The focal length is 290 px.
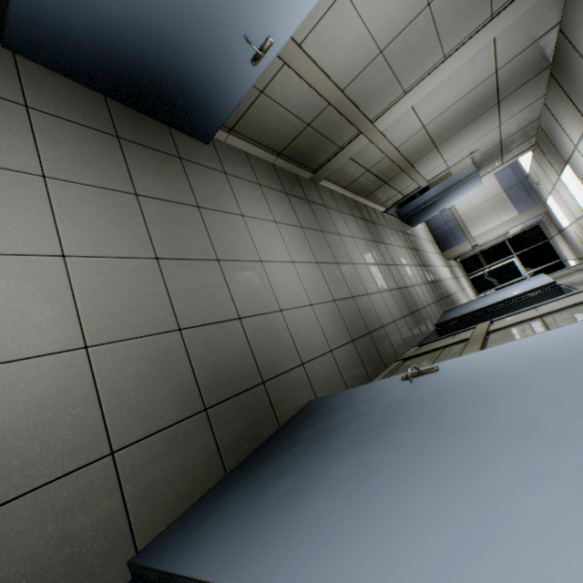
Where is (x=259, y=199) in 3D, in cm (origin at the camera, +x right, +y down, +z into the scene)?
(-35, -101, 317)

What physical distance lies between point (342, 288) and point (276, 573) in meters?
3.12

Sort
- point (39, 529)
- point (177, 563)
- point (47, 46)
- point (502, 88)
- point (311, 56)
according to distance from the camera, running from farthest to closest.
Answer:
1. point (502, 88)
2. point (311, 56)
3. point (47, 46)
4. point (39, 529)
5. point (177, 563)

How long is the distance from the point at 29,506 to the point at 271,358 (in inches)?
57.6

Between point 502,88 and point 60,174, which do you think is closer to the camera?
point 60,174

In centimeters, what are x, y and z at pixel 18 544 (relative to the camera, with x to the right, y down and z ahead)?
(-94, 87, 101)

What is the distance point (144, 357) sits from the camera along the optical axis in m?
1.58

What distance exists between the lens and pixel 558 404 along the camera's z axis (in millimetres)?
862

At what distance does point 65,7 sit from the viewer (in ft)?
5.47

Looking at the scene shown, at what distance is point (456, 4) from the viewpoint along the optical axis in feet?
8.99

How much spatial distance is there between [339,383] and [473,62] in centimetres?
414

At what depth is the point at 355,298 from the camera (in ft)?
12.6

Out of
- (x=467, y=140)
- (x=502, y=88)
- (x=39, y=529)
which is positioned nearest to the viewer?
(x=39, y=529)

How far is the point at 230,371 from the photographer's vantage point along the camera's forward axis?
194 centimetres

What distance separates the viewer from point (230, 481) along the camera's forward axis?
57.8 inches

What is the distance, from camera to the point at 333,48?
2.67 m

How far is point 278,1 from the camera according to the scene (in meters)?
1.97

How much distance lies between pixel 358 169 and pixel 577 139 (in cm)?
357

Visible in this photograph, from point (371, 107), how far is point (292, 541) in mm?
4180

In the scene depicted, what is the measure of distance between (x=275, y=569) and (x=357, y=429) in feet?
2.31

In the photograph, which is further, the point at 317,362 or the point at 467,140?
the point at 467,140

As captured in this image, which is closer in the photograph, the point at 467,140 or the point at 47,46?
the point at 47,46

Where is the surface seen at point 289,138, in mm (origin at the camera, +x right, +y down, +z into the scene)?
(-28, -1854, 3541)
